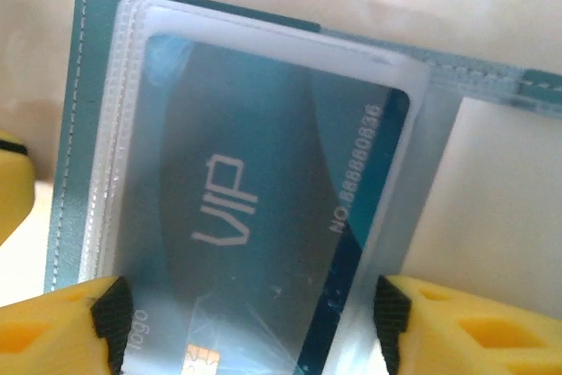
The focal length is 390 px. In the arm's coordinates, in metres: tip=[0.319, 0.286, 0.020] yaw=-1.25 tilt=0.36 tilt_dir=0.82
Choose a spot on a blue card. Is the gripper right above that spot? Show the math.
Blue card: pixel (251, 205)
Going straight down, the gripper lands at: (253, 295)
Gap right in the picture ≈ 0.001 m
Gap up in the picture ≈ 0.025 m
Picture right, in the arm's axes = (cos(yaw), sin(yaw)) = (cos(-1.25), sin(-1.25)) = (0.315, -0.949)
Picture up, in the arm's axes = (-sin(yaw), cos(yaw)) = (0.949, 0.315)
Move = gap right × picture right + gap up × picture up = 0.001 × (0.315, -0.949) + 0.025 × (0.949, 0.315) = (0.024, 0.007) m
New position = tip + move = (0.319, 0.286) + (0.024, 0.007) = (0.343, 0.293) m
Length of the move = √(0.024² + 0.007²) = 0.025 m
Lined up (within 0.02 m)? 0.025 ≥ 0.02, so no
